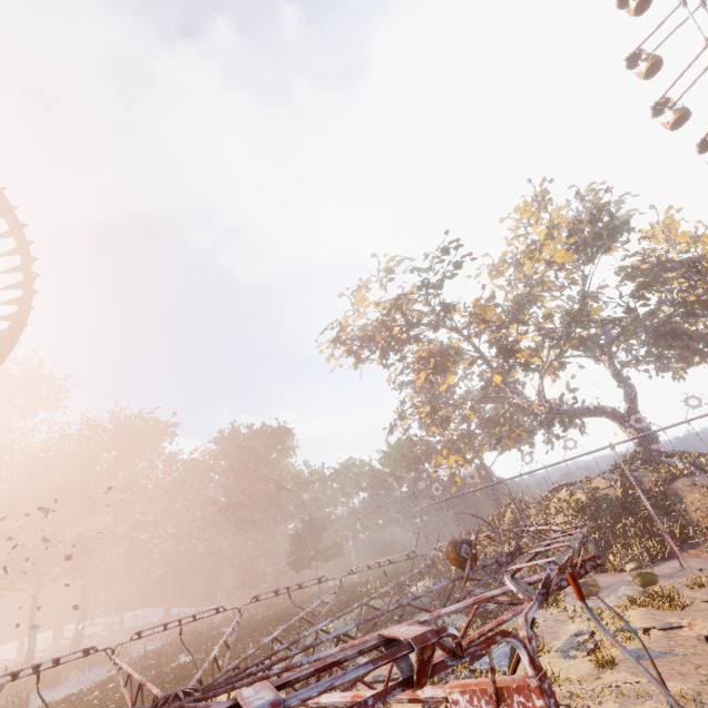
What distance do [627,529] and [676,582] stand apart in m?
5.59

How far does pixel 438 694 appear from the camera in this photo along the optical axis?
159cm

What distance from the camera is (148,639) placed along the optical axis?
52.0m

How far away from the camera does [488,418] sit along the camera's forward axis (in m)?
51.4

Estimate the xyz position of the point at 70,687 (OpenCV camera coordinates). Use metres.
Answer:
(-25.23, 29.78, 31.86)

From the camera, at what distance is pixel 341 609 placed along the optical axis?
24.5 meters

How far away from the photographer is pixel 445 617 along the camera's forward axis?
20.9 m

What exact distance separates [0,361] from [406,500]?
5304cm

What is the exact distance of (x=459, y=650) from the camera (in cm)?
122

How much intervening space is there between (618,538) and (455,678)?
54.2ft

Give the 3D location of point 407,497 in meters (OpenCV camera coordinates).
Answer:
(8.23, 21.67, 53.75)

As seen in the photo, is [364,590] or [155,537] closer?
[364,590]

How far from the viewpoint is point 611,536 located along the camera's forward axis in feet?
74.6

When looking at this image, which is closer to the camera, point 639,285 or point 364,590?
point 364,590

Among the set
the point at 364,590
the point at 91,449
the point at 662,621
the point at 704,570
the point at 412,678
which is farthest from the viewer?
the point at 91,449

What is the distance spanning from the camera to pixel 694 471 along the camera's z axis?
24.7m

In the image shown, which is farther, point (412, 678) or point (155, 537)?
point (155, 537)

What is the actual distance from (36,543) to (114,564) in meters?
42.9

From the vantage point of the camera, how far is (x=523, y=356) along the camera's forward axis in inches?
1126

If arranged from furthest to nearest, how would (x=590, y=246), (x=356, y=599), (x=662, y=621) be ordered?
(x=590, y=246) → (x=356, y=599) → (x=662, y=621)

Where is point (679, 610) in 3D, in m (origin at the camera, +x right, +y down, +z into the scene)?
(11.64, 9.18, 12.66)

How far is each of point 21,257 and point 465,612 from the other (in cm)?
2854

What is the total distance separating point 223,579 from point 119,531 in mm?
21813
